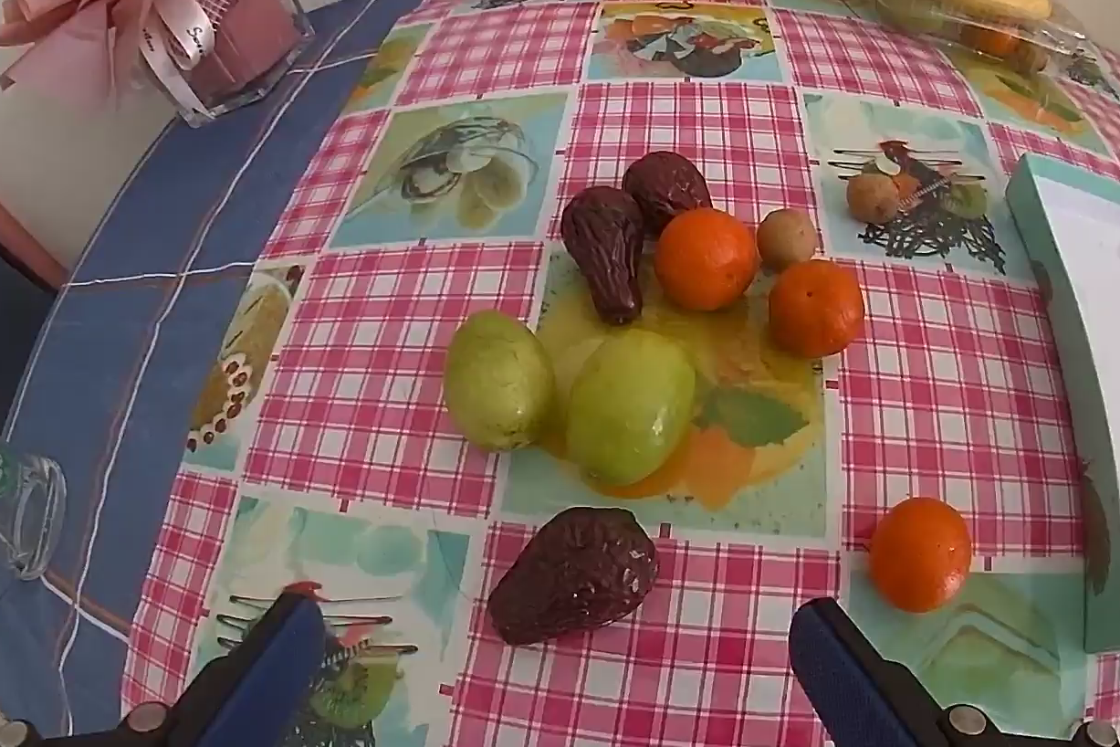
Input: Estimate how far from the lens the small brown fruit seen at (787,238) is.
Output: I'd say 19.5 cm.
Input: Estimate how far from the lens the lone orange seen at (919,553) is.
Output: I'd say 13.7 cm.
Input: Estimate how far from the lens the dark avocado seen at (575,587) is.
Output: I'd say 15.4 cm.
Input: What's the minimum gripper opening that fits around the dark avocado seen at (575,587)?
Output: Around 3.5 cm across.
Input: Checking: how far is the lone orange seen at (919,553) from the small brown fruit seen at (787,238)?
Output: I get 12.7 cm.
